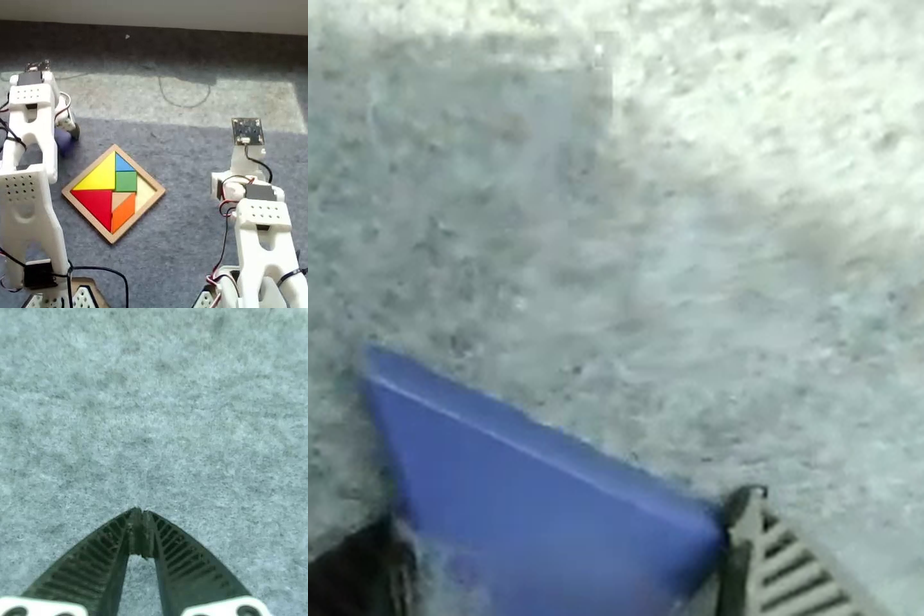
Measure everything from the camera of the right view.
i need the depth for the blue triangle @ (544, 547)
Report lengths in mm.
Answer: 111mm from the camera.
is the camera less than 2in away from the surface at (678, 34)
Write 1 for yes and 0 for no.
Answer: 0
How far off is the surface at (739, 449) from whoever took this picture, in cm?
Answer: That's 12cm.
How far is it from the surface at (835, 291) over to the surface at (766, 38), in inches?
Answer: I'd say 1in.
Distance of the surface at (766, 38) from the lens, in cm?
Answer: It's 10cm away.
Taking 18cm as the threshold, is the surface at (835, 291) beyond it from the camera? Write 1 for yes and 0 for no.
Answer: 0
